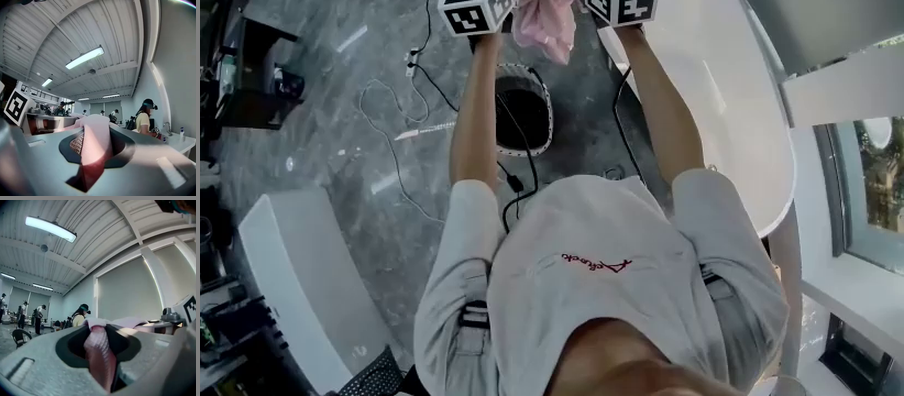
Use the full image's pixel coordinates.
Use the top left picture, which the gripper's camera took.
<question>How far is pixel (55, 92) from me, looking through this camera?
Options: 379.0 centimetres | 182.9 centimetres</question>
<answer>379.0 centimetres</answer>
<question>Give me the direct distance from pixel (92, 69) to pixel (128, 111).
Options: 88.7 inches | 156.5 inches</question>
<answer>156.5 inches</answer>
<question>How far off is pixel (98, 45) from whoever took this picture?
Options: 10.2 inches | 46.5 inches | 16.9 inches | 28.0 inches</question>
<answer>46.5 inches</answer>
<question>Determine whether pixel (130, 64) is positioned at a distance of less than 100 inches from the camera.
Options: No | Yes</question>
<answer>Yes</answer>
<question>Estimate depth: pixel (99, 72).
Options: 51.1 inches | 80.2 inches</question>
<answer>80.2 inches</answer>
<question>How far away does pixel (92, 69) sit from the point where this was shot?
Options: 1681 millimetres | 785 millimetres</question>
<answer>1681 millimetres</answer>
